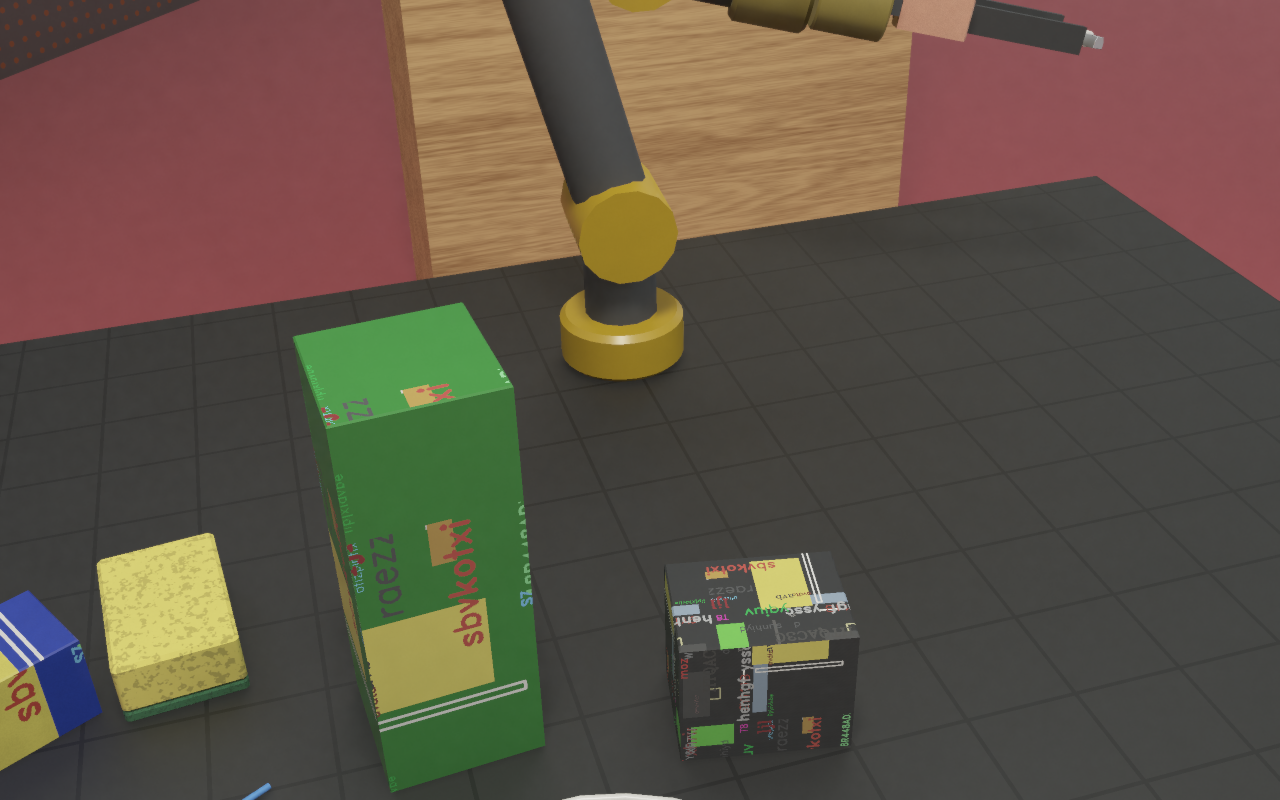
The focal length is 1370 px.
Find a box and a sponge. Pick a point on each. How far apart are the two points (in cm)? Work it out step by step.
Box: pixel (427, 537), depth ≈ 55.9 cm
Sponge: pixel (169, 627), depth ≈ 67.1 cm
Offset in the image plane ≈ 15.4 cm
Depth offset = 67.1 − 55.9 = 11.2 cm
Distance = √(offset in the image plane² + depth offset²) = √(15.4² + 11.2²) = 19.0 cm
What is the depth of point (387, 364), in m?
0.55
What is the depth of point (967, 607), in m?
0.72
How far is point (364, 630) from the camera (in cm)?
57.1
